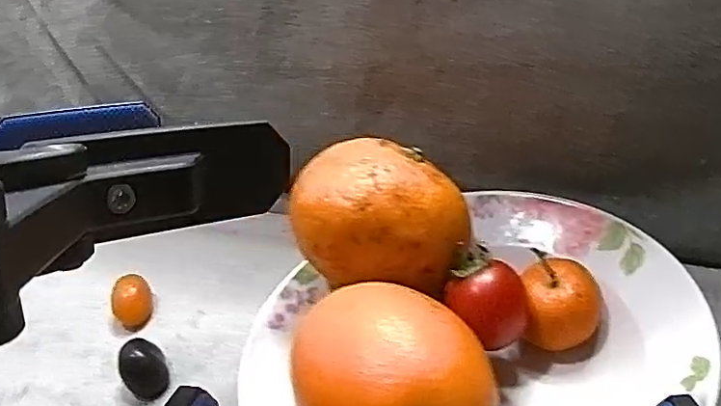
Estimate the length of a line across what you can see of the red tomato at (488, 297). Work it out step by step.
Physical size ≈ 3.1 cm
Endpoints: (467, 273), (523, 335)
Size in the image = √((523 − 467)² + (335 − 273)²) = 84 px
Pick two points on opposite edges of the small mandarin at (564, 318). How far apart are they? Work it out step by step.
Physical size ≈ 3.8 cm
Endpoints: (560, 257), (567, 353)
Size in the image = √((567 − 560)² + (353 − 257)²) = 96 px
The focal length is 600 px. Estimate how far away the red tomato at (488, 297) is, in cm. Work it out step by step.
Distance = focal length × physical size ÷ size in the image = 600 × 3.1 ÷ 84 = 22.1 cm
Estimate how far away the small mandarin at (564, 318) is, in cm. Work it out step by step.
Distance = focal length × physical size ÷ size in the image = 600 × 3.8 ÷ 96 = 23.8 cm
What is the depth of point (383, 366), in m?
0.170
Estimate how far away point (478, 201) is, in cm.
28.3
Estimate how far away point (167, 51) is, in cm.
30.4
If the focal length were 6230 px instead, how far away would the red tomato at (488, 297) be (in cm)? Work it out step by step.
Distance = focal length × physical size ÷ size in the image = 6230 × 3.1 ÷ 84 = 229.9 cm
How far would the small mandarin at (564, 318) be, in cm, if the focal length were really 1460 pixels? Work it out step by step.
Distance = focal length × physical size ÷ size in the image = 1460 × 3.8 ÷ 96 = 57.8 cm
